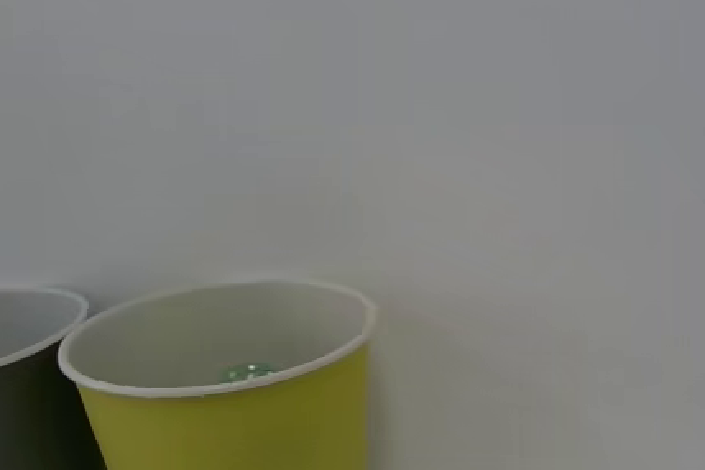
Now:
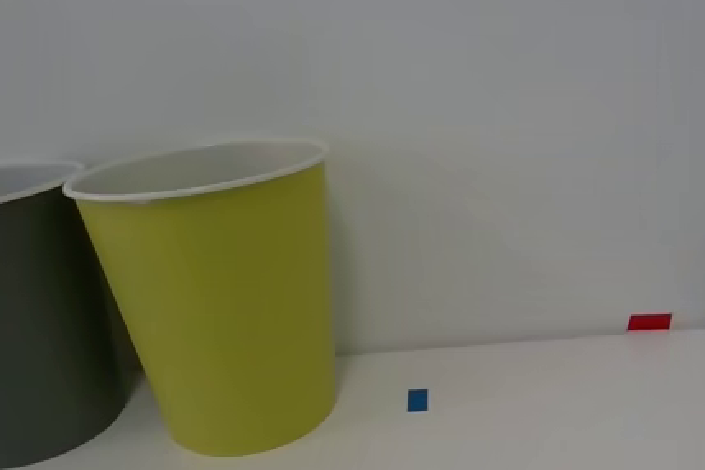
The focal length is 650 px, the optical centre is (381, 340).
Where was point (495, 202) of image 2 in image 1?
[554, 362]
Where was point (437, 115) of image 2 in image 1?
[496, 268]
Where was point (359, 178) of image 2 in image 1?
[402, 329]
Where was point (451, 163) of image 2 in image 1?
[507, 318]
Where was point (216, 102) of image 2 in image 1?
[246, 241]
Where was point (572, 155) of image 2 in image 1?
[645, 316]
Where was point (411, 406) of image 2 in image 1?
out of view
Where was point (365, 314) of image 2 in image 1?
out of view
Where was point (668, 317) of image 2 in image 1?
out of view
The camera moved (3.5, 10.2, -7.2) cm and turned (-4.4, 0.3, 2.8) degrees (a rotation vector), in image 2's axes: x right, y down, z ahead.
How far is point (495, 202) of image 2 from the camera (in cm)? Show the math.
Same point in image 1: (554, 362)
Lens distortion: small
Without the rotation = (554, 362) rotated by (4.4, -0.3, -2.8) degrees = (550, 304)
Shift in y = 304 - 202 = 102 px
Pixels from centre = 304 - 340 = -36 px
Depth = (focal length · move down - pixels from centre · move ahead) / shift = (650 · 10.2 - (-36) · (-7.2)) / 102 = (6630 - 259.2) / 102 = 6370.8 / 102 = 62.5 cm
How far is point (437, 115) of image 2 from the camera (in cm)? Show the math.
Same point in image 1: (496, 268)
Lens distortion: small
Without the rotation = (496, 268) rotated by (4.4, -0.3, -2.8) degrees = (489, 212)
Shift in y = 212 - 115 = 97 px
Pixels from centre = 212 - 340 = -128 px
Depth = (focal length · move down - pixels from centre · move ahead) / shift = (650 · 10.2 - (-128) · (-7.2)) / 97 = (6630 - 921.6) / 97 = 5708.4 / 97 = 58.8 cm
